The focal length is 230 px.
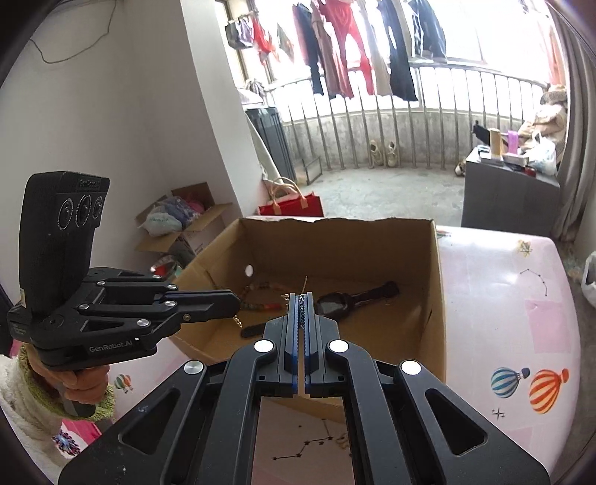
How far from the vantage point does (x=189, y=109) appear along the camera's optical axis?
845 mm

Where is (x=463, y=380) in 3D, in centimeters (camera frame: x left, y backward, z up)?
(-16.6, -16.3, -13.8)

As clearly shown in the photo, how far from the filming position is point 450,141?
1433 millimetres

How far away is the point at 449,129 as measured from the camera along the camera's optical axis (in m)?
1.374

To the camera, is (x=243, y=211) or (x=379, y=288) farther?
(x=243, y=211)

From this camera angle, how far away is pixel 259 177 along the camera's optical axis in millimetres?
1288

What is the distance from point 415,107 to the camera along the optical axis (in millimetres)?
1433

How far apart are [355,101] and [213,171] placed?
139.5 centimetres

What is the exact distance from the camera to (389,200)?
4.868 ft

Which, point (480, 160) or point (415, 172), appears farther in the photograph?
point (415, 172)

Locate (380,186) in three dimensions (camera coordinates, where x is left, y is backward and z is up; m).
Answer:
(-0.602, -1.663, 0.468)

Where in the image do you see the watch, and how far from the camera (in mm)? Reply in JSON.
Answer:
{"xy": [357, 296], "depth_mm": 293}

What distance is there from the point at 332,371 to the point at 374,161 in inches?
83.21

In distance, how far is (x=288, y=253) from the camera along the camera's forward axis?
1.110 feet

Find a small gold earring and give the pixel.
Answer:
(237, 319)

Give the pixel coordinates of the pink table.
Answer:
(521,299)

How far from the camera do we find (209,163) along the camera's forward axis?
1.017 m

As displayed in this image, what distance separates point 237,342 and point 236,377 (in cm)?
25.4

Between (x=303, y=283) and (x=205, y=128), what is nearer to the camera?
(x=303, y=283)

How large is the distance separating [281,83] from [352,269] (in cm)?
217.7
